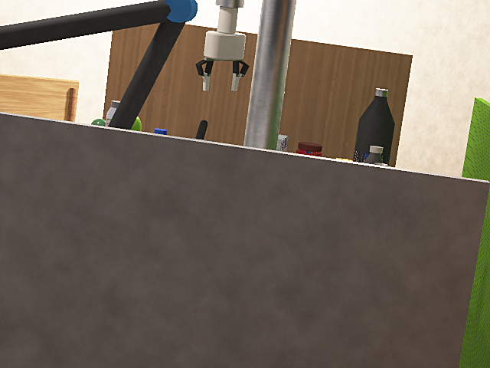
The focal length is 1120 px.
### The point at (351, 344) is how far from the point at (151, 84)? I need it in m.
Close to 0.86 m.

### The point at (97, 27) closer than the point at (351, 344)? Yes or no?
no

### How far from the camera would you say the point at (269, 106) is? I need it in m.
Roughly 2.19 m.

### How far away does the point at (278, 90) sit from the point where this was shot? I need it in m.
It's roughly 2.19 m from the lens.

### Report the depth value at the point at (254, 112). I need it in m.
About 2.19 m.

